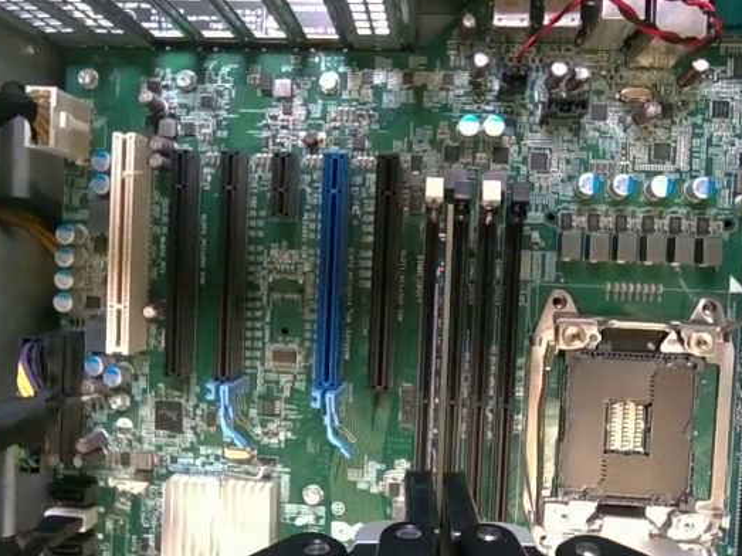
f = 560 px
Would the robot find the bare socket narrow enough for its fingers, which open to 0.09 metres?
yes

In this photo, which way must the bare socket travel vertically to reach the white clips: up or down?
up

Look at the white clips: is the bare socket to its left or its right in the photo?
right

